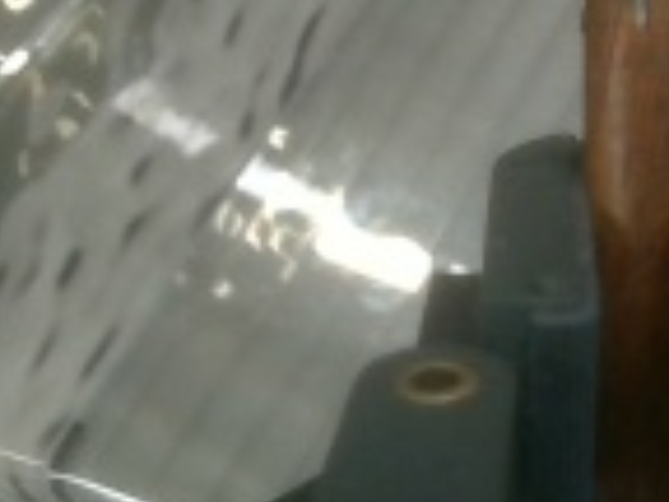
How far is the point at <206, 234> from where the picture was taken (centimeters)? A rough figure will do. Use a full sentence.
The z-distance from the camera to the point at <206, 234> is 20 centimeters.
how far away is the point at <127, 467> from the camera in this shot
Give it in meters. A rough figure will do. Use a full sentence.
The point at <127, 467> is at a depth of 0.19 meters.
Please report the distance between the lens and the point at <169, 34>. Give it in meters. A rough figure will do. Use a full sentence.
The depth of the point at <169, 34> is 0.15 meters.
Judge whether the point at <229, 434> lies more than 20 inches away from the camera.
nope
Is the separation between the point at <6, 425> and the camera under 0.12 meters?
nope
